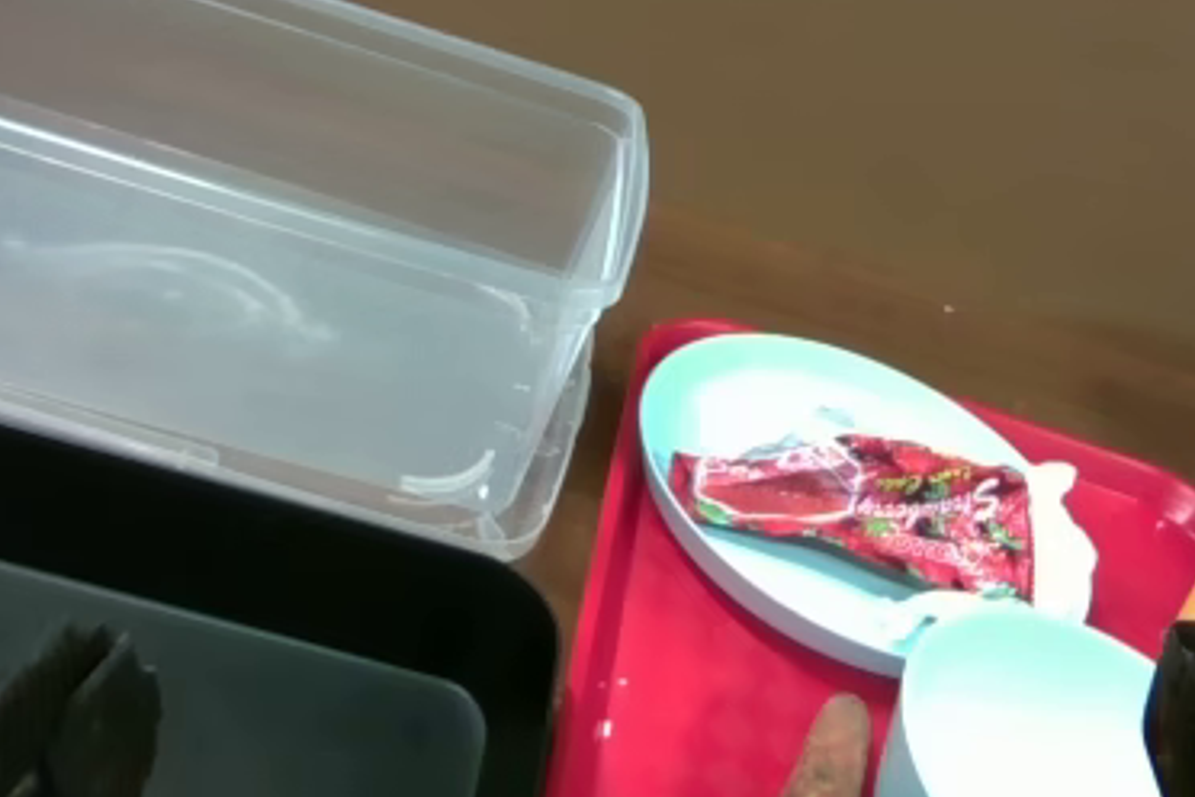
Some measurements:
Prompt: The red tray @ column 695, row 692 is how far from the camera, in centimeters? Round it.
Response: About 31 centimeters.

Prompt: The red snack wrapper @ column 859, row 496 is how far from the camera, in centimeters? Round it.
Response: About 38 centimeters.

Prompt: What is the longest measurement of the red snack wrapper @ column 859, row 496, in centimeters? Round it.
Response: About 13 centimeters.

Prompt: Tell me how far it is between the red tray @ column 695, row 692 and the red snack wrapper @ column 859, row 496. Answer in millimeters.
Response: Roughly 101 millimeters.

